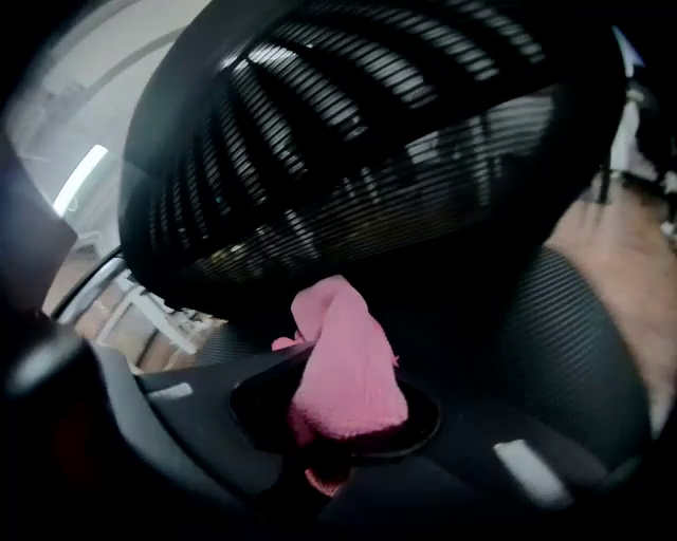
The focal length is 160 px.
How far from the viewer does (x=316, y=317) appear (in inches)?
4.38

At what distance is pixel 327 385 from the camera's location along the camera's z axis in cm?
6.5

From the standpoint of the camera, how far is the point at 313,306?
0.11m

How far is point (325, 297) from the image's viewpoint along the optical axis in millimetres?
114

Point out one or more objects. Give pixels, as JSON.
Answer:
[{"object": "cloth", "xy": [344, 370]}]

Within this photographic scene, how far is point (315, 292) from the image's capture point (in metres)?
0.12
